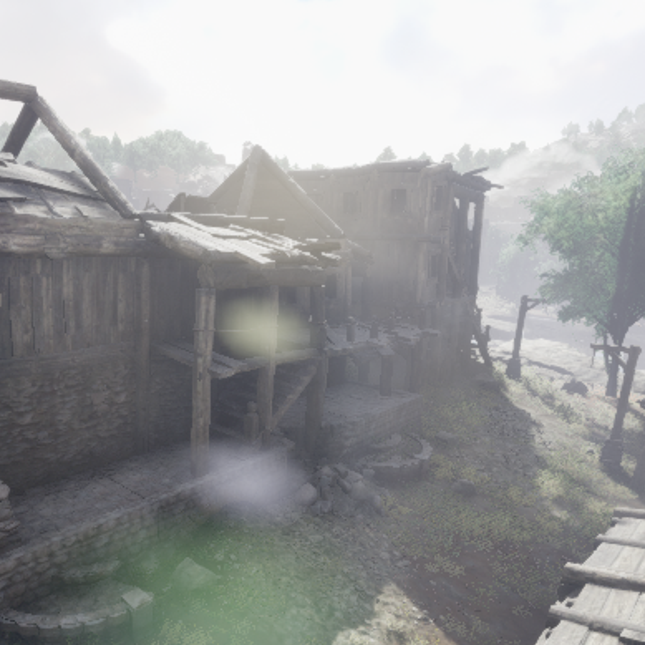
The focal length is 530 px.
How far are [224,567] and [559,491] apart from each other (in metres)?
12.1

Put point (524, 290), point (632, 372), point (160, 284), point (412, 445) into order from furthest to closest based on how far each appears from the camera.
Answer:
point (524, 290) > point (632, 372) > point (412, 445) > point (160, 284)

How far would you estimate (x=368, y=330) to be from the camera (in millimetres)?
19973

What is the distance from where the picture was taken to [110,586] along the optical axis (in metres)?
9.21

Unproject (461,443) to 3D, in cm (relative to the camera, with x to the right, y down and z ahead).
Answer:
(522, 471, 2061)

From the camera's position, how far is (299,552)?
1212 centimetres

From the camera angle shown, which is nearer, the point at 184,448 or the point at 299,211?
the point at 184,448

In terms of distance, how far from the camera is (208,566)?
1087cm

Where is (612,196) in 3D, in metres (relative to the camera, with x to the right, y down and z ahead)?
(14.81, -6.25, 30.94)

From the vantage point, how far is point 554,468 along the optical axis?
2020 cm

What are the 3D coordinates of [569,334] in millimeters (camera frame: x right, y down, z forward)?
(27629, 1818, 64756)

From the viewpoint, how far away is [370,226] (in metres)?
25.0

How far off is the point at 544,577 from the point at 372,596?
202 inches

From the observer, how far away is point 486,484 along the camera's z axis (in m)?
17.7

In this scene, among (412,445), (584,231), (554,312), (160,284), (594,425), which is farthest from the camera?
(554,312)

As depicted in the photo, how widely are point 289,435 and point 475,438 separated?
887 centimetres

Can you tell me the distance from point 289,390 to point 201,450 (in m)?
3.61

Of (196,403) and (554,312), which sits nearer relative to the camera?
(196,403)

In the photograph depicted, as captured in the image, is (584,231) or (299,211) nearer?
(299,211)

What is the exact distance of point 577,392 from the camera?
107 ft

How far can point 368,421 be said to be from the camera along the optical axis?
17233 millimetres

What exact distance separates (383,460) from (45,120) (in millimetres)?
13883

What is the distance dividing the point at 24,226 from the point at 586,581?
13.1 metres
